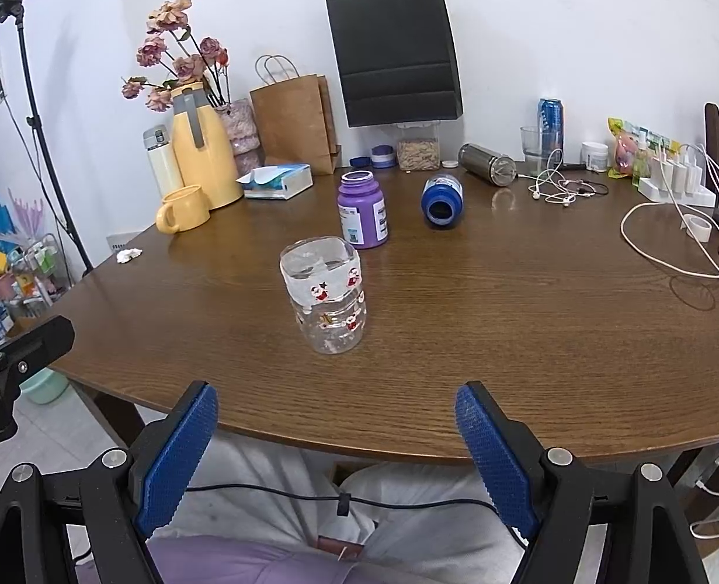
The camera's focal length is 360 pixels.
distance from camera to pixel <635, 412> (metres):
0.21
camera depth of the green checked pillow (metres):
no green checked pillow in view
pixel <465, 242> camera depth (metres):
0.48
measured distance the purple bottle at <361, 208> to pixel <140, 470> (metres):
0.43
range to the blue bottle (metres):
0.49
